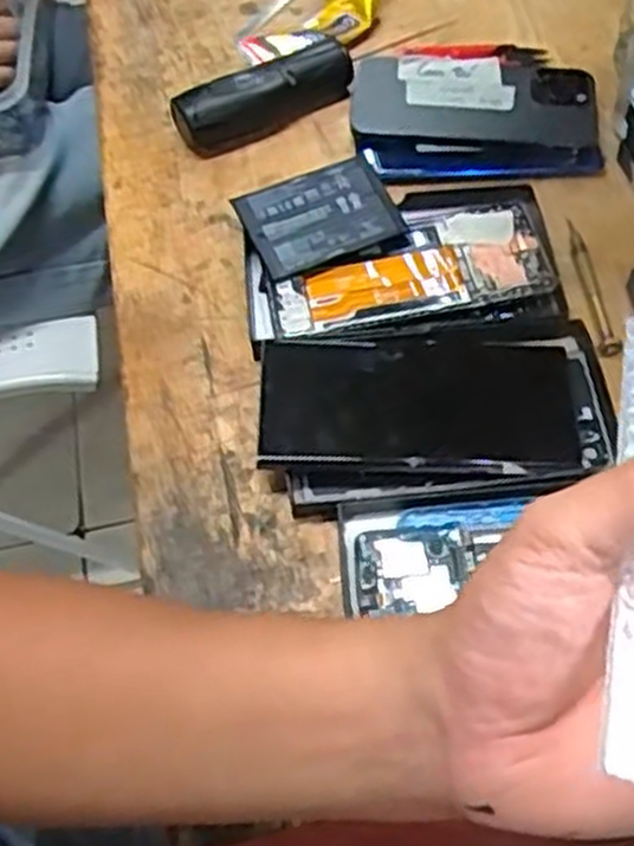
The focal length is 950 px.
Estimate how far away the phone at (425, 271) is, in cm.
54.7
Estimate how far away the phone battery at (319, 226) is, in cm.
56.1
